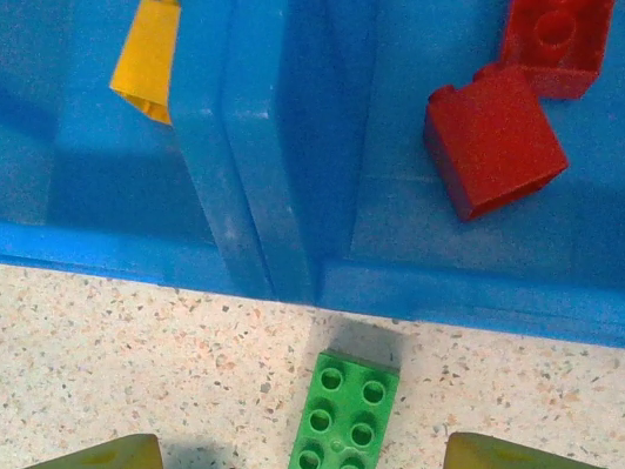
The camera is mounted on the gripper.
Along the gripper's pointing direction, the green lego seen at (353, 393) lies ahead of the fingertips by 6.8 cm.
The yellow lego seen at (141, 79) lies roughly 16.0 cm from the fingertips.
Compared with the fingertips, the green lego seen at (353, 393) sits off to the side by 2.0 cm to the right.
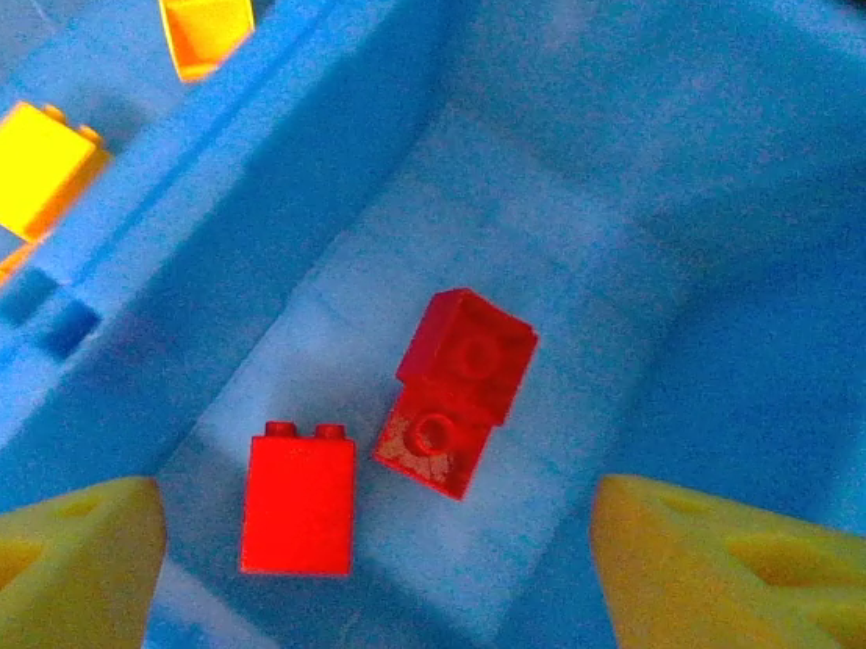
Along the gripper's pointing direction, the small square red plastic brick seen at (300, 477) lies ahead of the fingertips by 7.0 cm.
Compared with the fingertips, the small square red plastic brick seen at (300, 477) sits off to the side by 2.2 cm to the left.
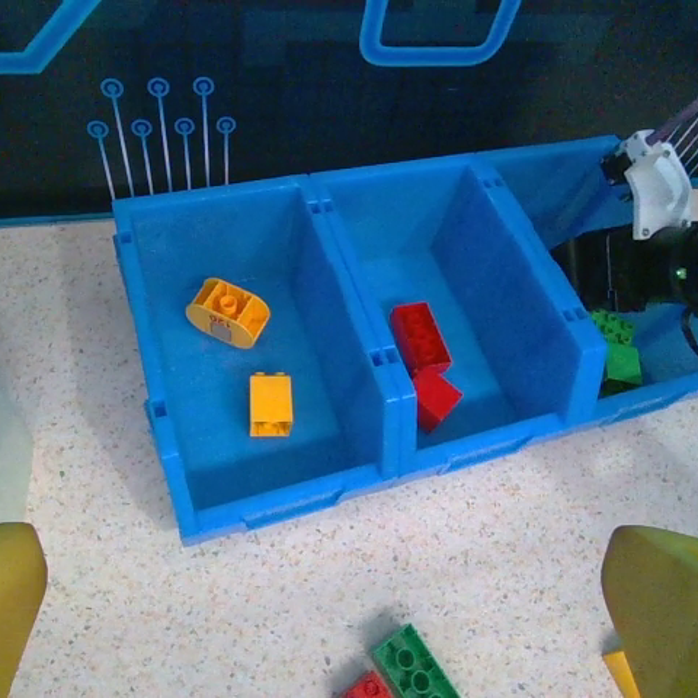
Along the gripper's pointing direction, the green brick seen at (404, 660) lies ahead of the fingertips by 17.3 cm.
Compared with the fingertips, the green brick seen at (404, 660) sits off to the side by 5.7 cm to the right.
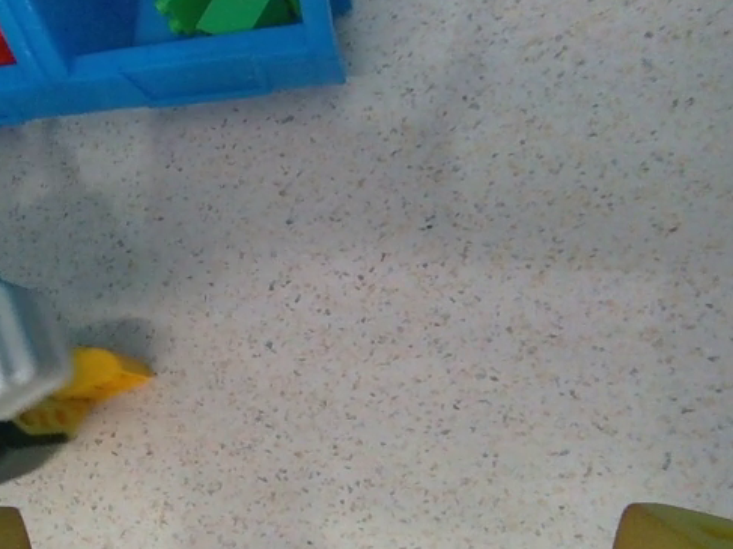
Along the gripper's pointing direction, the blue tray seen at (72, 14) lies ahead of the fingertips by 27.6 cm.
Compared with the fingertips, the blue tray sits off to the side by 12.7 cm to the left.
